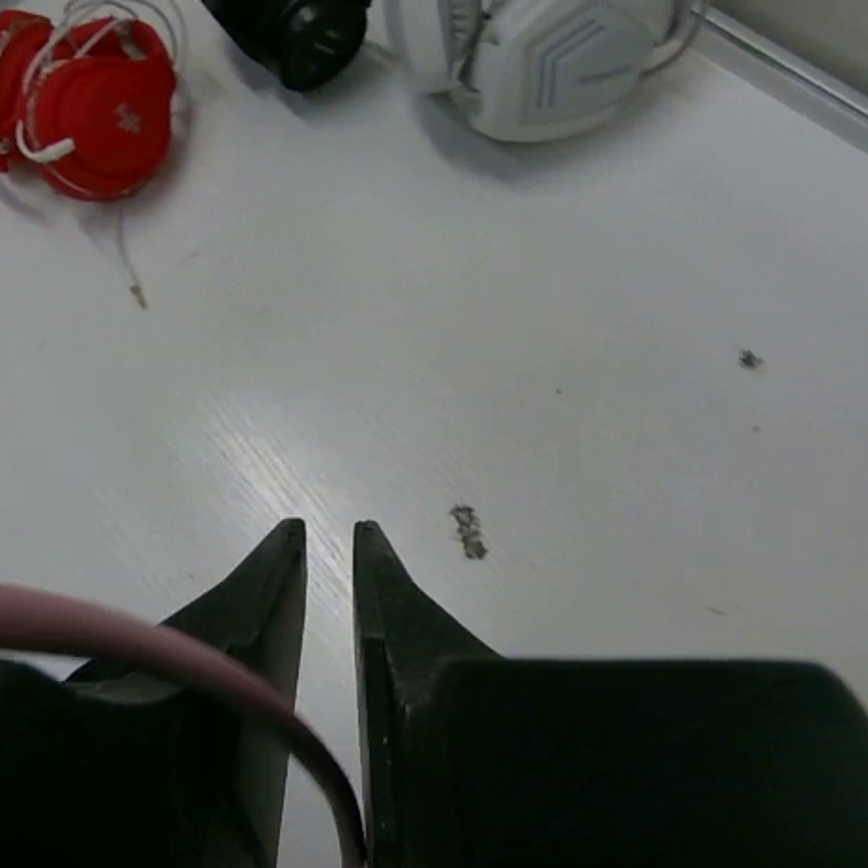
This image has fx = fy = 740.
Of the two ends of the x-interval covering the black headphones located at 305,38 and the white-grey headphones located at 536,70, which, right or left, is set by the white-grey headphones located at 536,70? right
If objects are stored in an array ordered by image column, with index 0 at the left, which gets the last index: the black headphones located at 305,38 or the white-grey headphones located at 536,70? the white-grey headphones
